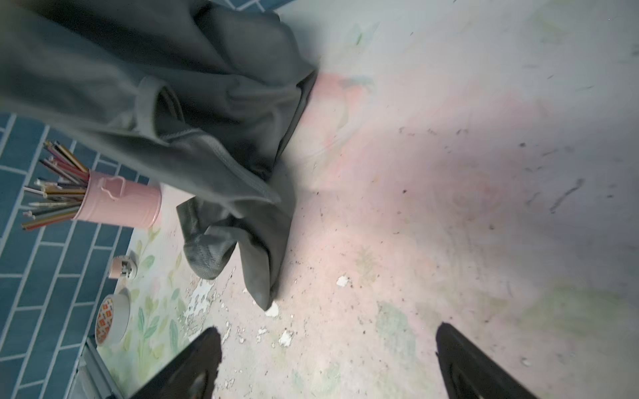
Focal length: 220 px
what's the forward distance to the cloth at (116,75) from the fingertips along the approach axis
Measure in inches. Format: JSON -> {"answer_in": 5.3}
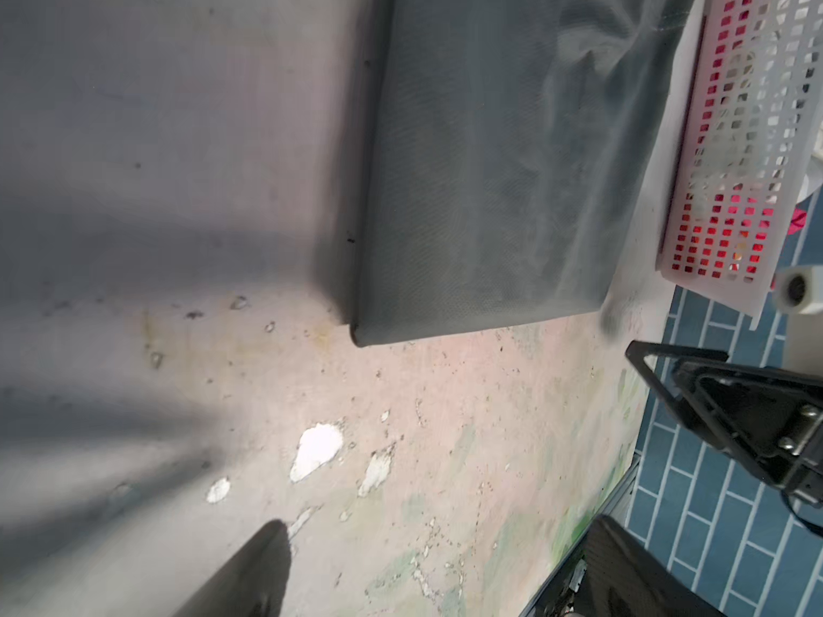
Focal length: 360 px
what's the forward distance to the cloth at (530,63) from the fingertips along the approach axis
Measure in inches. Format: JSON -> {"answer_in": 4.2}
